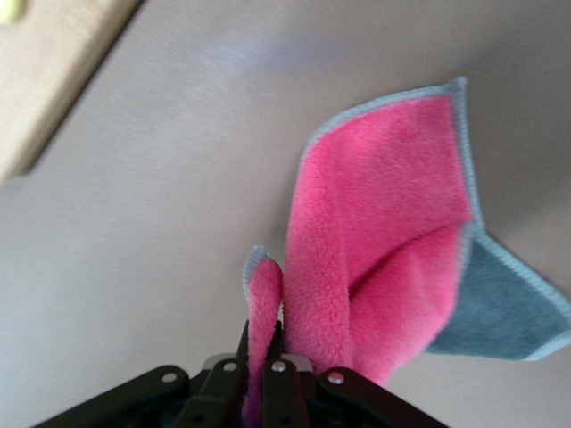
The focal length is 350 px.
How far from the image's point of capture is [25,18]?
0.491 feet

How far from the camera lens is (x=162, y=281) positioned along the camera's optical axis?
0.716 ft

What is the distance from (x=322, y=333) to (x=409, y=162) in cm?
9.5

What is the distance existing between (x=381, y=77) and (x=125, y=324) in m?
0.222

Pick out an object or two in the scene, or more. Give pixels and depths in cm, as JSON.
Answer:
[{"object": "cloth", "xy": [384, 241], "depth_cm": 18.7}]

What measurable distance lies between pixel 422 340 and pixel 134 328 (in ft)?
0.609

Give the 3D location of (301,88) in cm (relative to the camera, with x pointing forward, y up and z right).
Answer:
(16.6, 6.1, 0.6)

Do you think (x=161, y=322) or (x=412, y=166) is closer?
(x=412, y=166)

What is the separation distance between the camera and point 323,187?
165 millimetres

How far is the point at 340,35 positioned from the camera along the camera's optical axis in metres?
0.155

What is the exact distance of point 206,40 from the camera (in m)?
0.160

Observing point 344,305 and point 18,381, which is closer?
point 344,305

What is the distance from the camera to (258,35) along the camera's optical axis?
15.8 cm

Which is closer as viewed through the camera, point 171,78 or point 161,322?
point 171,78

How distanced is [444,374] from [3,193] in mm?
300

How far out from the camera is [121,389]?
0.341 feet

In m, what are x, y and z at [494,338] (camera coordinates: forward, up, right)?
(0.214, -0.077, 0.129)

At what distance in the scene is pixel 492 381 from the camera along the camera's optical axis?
23.1cm
